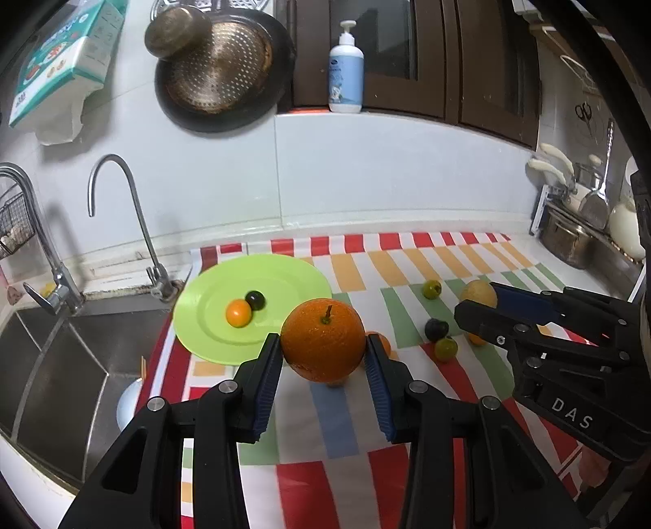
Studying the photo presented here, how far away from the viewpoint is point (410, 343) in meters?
0.28

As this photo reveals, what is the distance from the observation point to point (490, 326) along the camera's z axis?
11.3 cm

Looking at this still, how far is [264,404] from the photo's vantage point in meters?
0.08

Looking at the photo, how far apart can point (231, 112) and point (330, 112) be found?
0.547ft

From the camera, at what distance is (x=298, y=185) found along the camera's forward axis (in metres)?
0.42

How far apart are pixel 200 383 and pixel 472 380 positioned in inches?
11.94

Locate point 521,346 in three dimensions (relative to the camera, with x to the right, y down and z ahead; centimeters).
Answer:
(9.3, 3.3, 8.6)

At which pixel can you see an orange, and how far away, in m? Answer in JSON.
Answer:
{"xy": [324, 340], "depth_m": 0.097}

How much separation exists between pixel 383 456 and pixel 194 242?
0.44 metres

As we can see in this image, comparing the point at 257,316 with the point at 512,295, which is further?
the point at 257,316

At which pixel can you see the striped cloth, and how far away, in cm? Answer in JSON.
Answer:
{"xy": [338, 411], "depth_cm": 21.4}

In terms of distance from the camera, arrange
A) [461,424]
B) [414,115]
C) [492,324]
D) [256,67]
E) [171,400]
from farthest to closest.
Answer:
[414,115], [256,67], [171,400], [492,324], [461,424]

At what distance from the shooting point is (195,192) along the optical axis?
383 mm

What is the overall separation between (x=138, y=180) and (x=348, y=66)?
41.7 centimetres

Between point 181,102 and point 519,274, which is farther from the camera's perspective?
point 519,274

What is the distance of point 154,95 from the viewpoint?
26.0 cm

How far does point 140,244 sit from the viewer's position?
407 millimetres

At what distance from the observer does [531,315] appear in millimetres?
118

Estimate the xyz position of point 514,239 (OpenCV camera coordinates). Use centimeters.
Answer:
(50.6, -9.7, 51.1)
